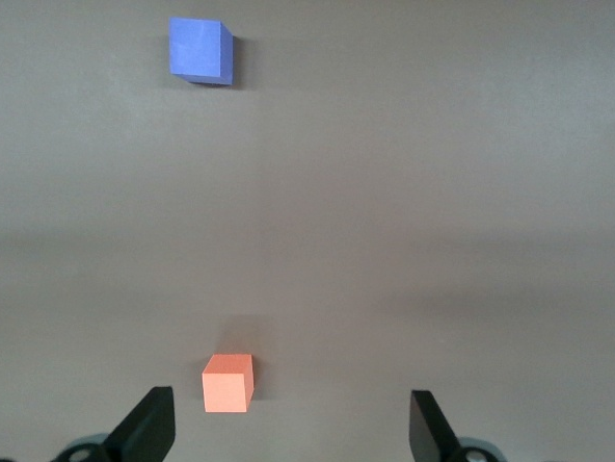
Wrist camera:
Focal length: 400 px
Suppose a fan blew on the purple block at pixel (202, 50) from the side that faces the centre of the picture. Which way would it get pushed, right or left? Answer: Left
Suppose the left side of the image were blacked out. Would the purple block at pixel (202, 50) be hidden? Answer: Yes
